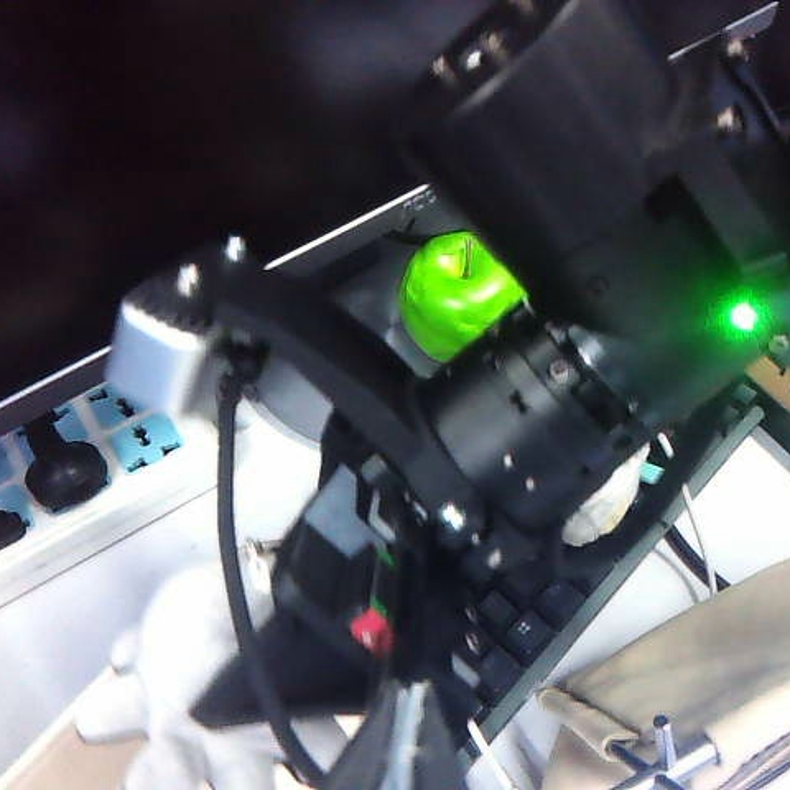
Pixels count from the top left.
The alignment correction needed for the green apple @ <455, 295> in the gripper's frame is 1.0 cm to the left and 8.0 cm down.
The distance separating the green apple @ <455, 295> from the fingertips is 35.4 cm.
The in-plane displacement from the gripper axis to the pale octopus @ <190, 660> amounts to 7.8 cm to the left and 9.7 cm down.
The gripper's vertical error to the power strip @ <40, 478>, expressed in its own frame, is 14.7 cm down.
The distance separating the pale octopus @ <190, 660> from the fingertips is 15.4 cm.
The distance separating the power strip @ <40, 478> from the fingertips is 37.0 cm.
